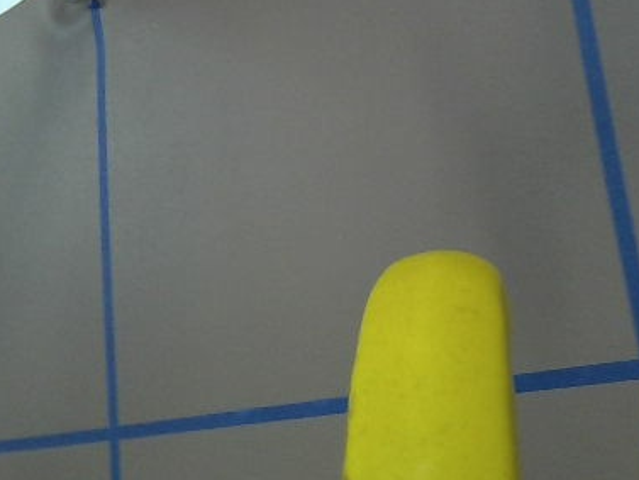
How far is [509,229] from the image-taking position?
1.434 feet

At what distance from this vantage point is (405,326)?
172mm

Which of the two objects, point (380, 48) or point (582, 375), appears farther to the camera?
point (380, 48)

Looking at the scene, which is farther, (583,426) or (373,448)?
(583,426)

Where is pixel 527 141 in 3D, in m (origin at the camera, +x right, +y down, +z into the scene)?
(0.119, -0.056, 0.438)

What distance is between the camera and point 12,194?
2.338 ft

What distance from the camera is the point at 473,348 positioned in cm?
16.6

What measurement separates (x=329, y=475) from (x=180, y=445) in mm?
127

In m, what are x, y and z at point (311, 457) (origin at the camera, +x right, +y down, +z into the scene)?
(-0.005, 0.135, 0.491)

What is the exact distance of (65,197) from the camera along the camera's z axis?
0.670m

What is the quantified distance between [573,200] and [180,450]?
12.57 inches

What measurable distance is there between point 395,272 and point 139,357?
0.436 m

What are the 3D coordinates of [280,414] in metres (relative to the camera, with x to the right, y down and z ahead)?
(-0.025, 0.113, 0.510)

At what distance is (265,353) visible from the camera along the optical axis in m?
0.524

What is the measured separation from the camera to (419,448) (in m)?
0.149

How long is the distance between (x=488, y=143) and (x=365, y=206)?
0.295ft

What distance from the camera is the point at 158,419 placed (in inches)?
22.48

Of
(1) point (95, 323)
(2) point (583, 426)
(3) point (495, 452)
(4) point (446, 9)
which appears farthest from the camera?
(1) point (95, 323)

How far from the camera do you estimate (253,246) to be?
544 millimetres

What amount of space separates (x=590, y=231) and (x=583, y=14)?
0.407ft

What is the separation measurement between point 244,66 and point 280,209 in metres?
0.116

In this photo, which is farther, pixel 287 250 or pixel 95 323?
pixel 95 323

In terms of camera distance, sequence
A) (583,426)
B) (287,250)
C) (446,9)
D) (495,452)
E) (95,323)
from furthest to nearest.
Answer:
(95,323) > (287,250) > (446,9) > (583,426) > (495,452)
